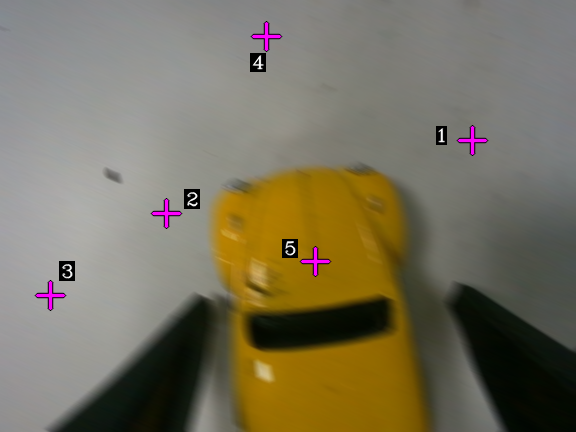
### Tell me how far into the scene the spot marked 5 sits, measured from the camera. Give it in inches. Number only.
3.2

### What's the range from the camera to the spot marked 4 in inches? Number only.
4.5

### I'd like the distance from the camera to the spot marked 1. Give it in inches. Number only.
4.2

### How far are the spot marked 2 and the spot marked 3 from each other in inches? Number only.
1.7

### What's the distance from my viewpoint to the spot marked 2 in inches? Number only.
4.3

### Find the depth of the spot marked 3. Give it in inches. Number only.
4.3

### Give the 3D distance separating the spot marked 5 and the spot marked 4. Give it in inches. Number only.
3.0

